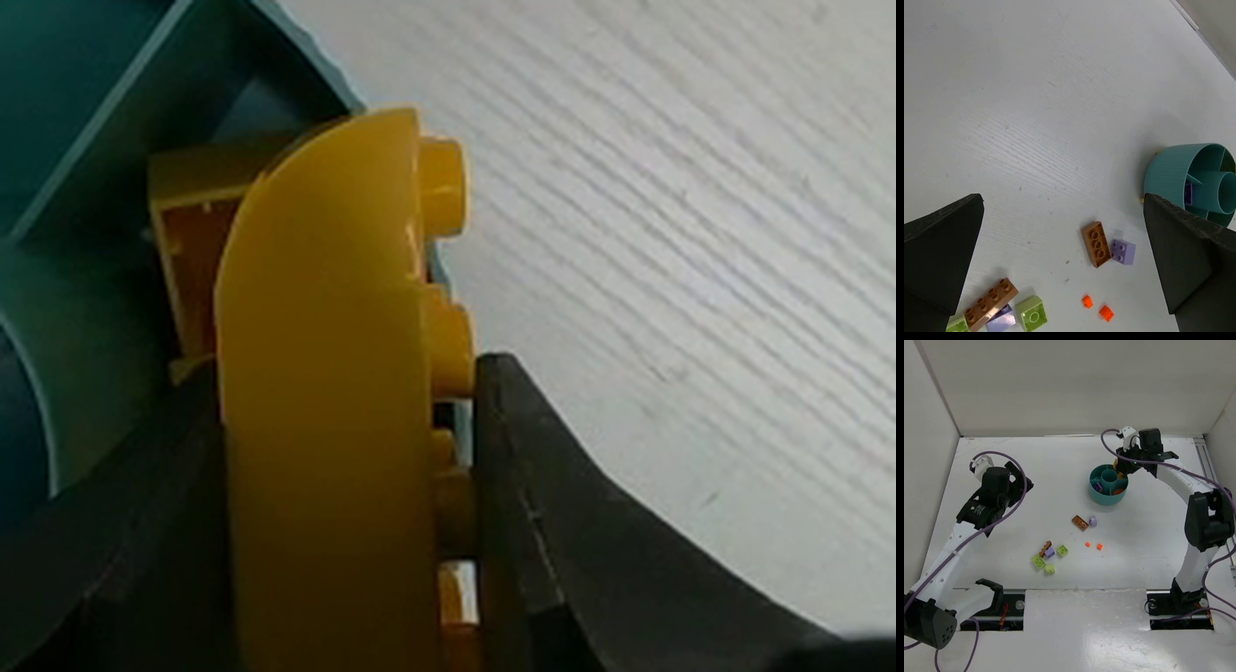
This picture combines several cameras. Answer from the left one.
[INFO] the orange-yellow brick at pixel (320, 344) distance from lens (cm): 12.9
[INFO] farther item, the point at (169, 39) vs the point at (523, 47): point at (523, 47)
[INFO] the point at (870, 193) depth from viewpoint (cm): 26.4
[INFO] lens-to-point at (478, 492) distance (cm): 12.7
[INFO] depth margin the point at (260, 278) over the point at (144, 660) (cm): 4.0
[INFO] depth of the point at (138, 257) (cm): 19.1
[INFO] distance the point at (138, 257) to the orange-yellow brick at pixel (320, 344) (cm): 7.1
